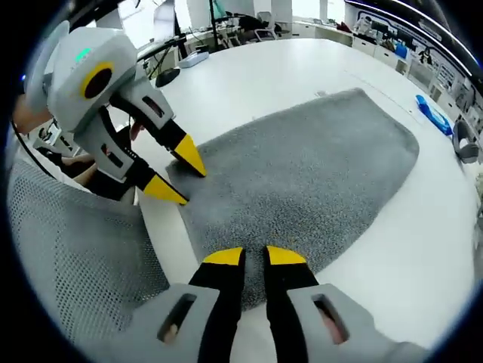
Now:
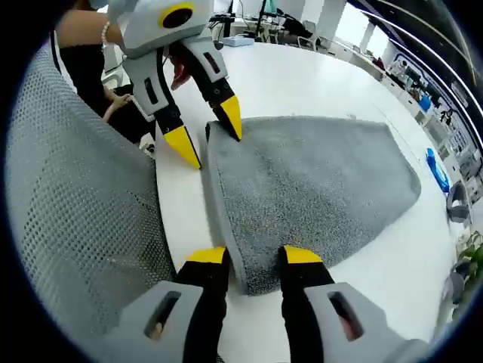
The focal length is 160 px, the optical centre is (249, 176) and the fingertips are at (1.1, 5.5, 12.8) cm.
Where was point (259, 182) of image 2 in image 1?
[223, 208]
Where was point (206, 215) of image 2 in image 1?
[191, 248]
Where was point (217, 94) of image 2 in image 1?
[169, 139]
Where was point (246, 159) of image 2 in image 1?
[211, 189]
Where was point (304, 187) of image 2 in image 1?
[267, 199]
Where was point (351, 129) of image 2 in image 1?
[320, 110]
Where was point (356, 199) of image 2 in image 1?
[338, 187]
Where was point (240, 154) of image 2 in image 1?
[205, 188]
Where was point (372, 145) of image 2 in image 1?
[349, 117]
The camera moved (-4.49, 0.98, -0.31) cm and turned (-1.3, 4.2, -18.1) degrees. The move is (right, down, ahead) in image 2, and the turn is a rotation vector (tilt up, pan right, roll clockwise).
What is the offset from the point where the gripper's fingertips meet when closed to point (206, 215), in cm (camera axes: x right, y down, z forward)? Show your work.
Same point in image 1: (191, 248)
Lens distortion: too large to triangulate
Depth by eye ≈ 13.5 cm
Right of the camera ≈ -3.9 cm
Down from the camera ≈ 3.4 cm
Offset = (right, down, depth) - fingertips = (-3.9, 3.4, 13.5) - (1.1, 5.5, 12.8) = (-5.0, -2.1, 0.7) cm
Between the fingers? no
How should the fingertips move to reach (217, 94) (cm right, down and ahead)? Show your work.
Same point in image 1: (169, 139)
Lens distortion: too large to triangulate
Depth by eye ≈ 13.7 cm
Right of the camera ≈ -3.1 cm
Down from the camera ≈ -7.9 cm
Offset = (right, down, depth) - fingertips = (-3.1, -7.9, 13.7) - (1.1, 5.5, 12.8) = (-4.2, -13.4, 0.9) cm
Between the fingers? no
